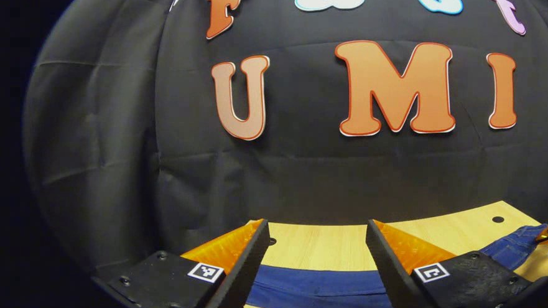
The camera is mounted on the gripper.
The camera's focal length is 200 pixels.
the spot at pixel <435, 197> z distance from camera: 51 cm
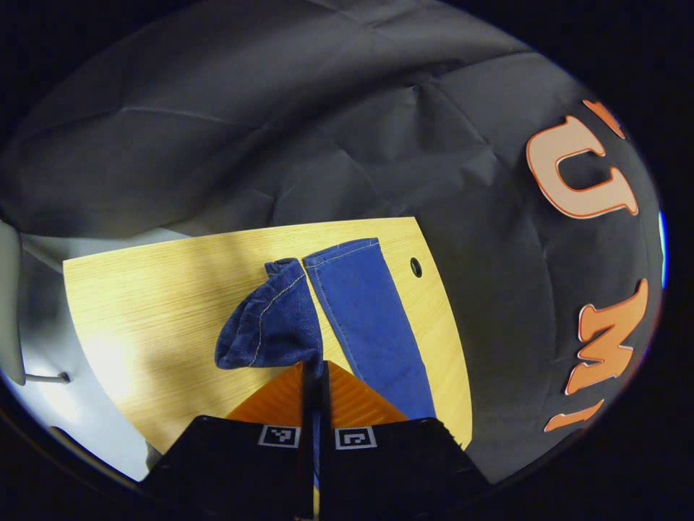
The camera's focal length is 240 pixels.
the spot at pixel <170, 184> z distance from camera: 49 cm
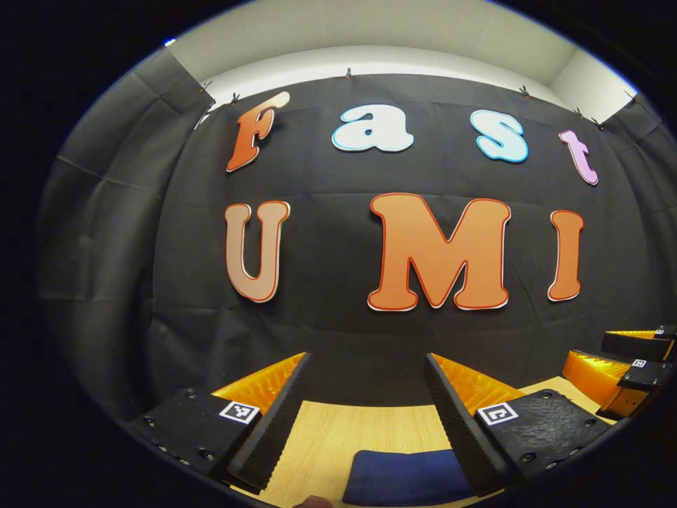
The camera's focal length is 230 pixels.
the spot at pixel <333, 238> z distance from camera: 56 cm
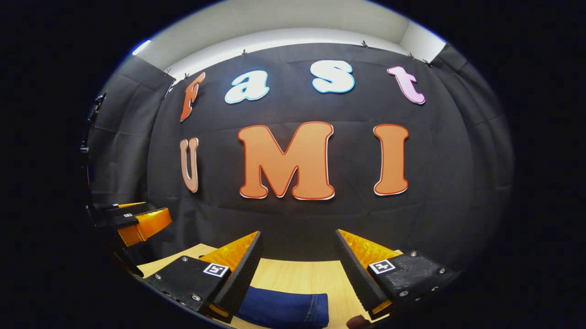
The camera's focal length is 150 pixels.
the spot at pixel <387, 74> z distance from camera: 46 cm
